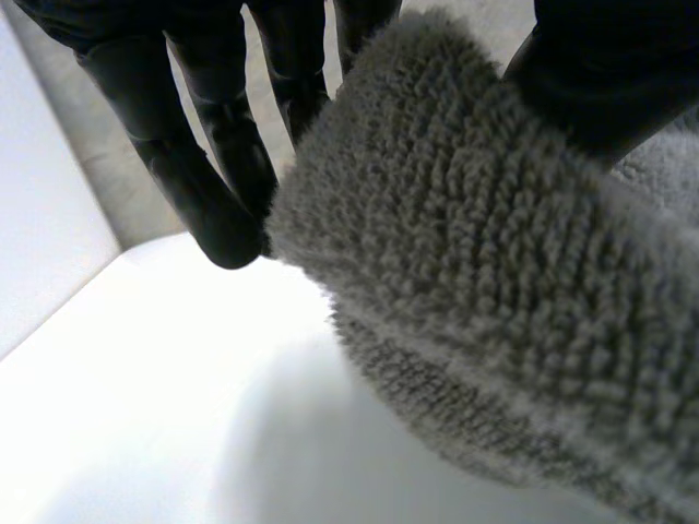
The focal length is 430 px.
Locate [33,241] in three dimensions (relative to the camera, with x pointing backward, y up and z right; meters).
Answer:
(-0.487, 0.027, -0.364)

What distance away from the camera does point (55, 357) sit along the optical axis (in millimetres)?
387

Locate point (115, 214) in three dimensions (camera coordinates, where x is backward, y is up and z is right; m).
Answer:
(-0.653, 0.079, -0.361)

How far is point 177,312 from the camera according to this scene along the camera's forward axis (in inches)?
15.96

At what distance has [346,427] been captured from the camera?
0.238 meters

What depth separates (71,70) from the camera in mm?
568

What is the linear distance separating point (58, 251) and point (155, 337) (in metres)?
0.253

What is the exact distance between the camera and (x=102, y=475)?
0.800 ft

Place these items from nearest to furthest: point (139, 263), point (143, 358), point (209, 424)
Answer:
point (209, 424)
point (143, 358)
point (139, 263)

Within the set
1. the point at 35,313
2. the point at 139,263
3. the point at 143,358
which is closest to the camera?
the point at 143,358

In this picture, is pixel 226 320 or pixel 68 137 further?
pixel 68 137

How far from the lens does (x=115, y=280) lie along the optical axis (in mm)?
538

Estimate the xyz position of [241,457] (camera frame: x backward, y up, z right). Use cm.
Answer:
(-23.4, -10.6, -6.0)

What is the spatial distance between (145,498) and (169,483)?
1.3cm

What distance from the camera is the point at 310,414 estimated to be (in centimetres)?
25.1

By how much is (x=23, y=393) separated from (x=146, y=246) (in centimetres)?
33.4

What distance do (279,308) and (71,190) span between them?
15.78 inches

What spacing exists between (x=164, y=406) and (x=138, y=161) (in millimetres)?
457

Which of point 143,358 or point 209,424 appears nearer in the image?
point 209,424

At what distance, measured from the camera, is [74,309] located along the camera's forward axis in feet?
1.576

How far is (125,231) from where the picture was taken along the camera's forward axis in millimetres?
663

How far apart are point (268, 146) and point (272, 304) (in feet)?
1.061

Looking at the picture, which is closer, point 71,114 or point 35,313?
point 35,313
